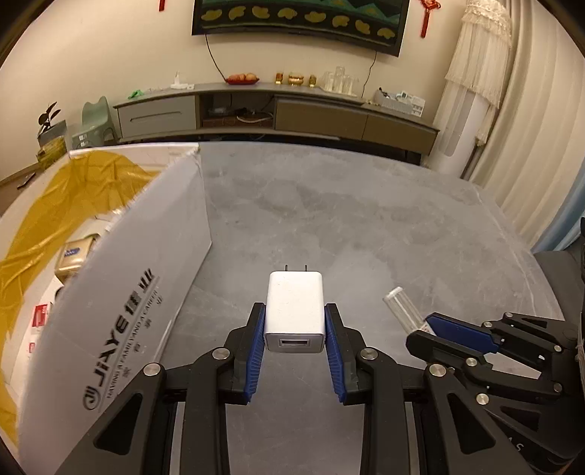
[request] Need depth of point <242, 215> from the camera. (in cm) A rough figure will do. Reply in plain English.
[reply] It's 30 centimetres away.
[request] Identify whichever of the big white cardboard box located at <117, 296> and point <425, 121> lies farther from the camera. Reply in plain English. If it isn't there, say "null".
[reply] Point <425, 121> is further.
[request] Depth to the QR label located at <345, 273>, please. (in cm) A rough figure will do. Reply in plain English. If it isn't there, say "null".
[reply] null
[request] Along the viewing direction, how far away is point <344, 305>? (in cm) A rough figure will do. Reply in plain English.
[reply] Estimated at 22 centimetres.
